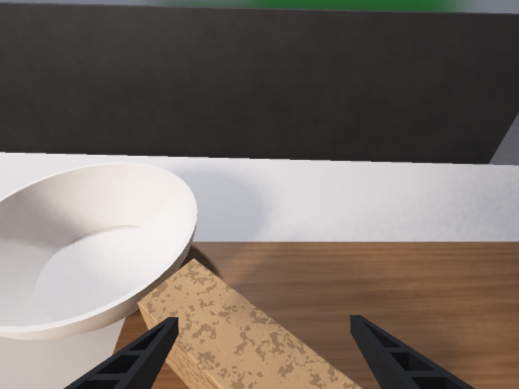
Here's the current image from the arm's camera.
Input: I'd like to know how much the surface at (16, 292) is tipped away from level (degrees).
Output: 51°
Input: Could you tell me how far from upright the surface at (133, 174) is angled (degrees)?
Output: 16°
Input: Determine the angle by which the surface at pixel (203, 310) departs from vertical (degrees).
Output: 90°
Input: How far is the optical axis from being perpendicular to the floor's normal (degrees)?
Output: 39°
